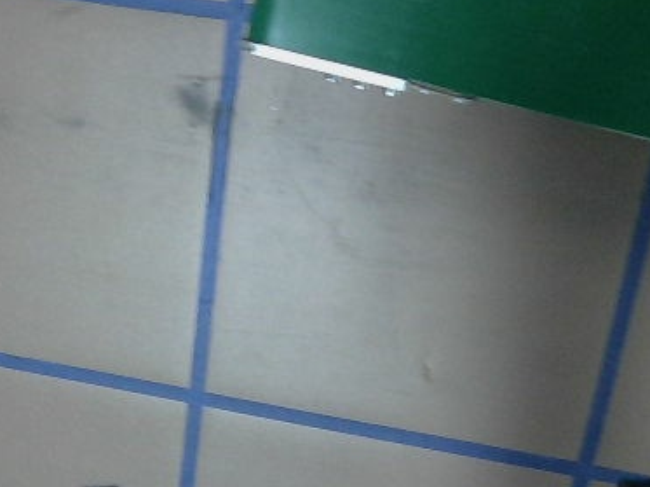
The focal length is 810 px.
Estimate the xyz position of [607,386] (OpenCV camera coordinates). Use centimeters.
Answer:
(16.8, 8.5, 48.9)

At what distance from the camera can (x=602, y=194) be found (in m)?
0.456

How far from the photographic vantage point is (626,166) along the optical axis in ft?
1.478

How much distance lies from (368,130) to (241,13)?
9.7 cm

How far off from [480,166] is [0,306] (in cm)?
31.2

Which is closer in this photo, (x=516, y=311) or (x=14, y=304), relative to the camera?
(x=516, y=311)

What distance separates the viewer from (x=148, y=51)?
0.458 metres

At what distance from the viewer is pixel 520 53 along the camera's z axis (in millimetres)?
371

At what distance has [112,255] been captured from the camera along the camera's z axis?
19.54 inches

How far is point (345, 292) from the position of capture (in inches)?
19.22

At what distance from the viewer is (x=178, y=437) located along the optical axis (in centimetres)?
52.6

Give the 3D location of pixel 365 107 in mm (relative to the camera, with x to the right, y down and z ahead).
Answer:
(23, -77, 455)

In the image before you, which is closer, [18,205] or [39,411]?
[18,205]

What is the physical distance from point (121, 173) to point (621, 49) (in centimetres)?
28.5

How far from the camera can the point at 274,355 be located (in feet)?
1.654

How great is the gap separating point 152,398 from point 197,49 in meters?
0.224

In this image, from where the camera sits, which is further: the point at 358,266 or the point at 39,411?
the point at 39,411

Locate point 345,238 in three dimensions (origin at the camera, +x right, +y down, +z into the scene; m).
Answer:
(0.012, -0.003, 0.479)

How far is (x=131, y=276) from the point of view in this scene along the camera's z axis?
1.637 feet

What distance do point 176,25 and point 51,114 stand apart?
0.311ft

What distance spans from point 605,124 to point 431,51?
87 millimetres
